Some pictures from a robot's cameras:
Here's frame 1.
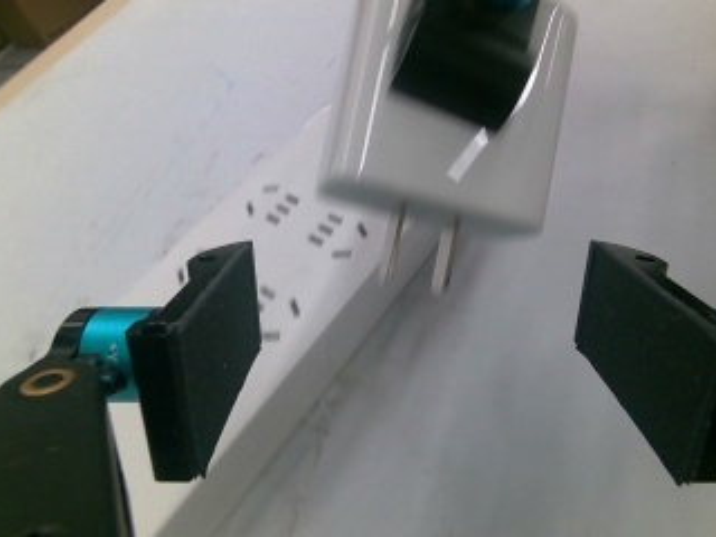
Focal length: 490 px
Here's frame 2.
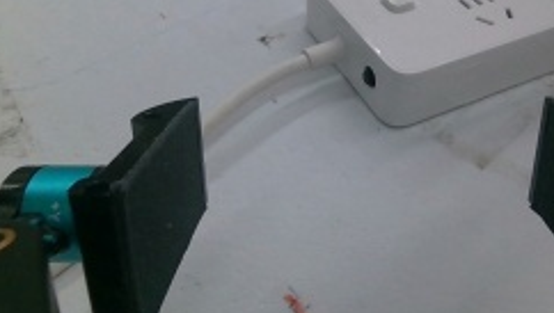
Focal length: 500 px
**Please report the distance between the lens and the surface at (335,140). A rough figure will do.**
About 20 cm.

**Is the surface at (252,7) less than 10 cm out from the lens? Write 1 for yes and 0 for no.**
0

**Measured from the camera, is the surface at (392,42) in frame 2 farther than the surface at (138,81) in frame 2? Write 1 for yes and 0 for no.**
0

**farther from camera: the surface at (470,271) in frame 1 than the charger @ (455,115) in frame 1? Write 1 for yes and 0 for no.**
1

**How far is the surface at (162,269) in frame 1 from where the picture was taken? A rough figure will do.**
About 20 cm.

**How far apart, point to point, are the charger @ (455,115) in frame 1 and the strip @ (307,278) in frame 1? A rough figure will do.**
About 8 cm.

